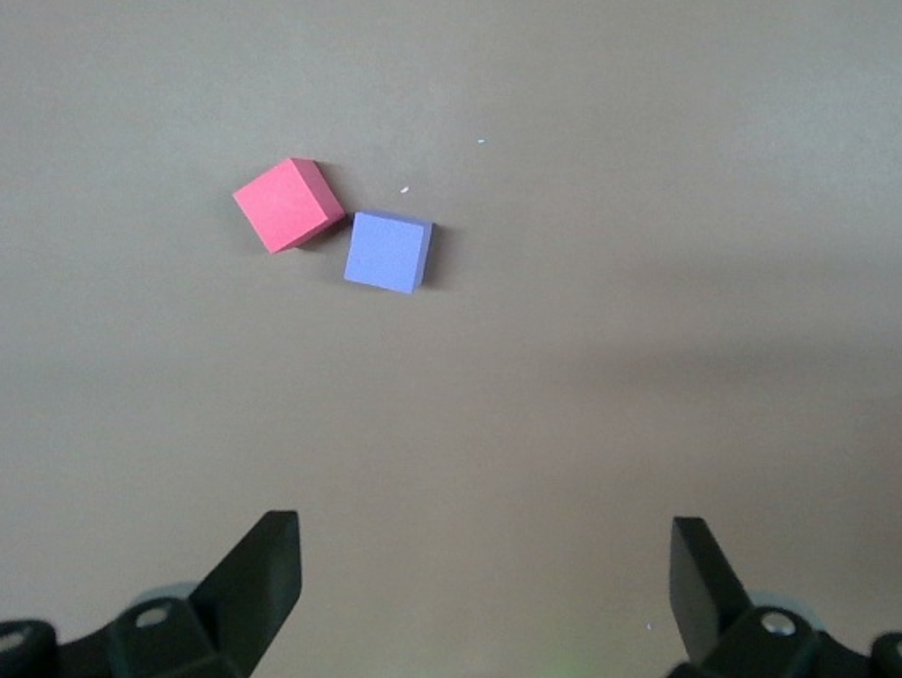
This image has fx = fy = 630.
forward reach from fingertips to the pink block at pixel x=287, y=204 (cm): 38.1
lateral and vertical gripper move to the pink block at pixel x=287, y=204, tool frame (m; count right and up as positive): [-0.193, 0.119]
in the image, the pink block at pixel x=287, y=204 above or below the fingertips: above
